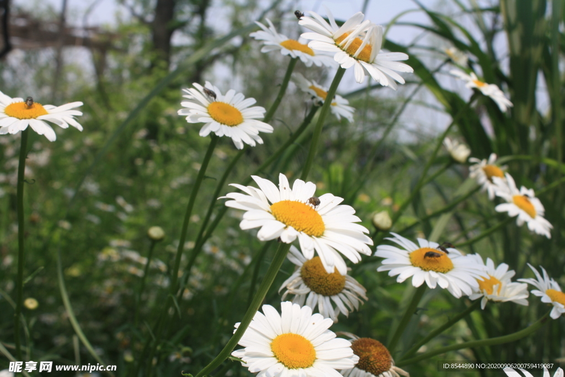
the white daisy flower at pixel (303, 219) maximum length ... 58 mm.
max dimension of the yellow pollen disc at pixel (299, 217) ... 22 mm.
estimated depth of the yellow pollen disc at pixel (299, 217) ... 188 mm.
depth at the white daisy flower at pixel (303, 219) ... 188 mm.
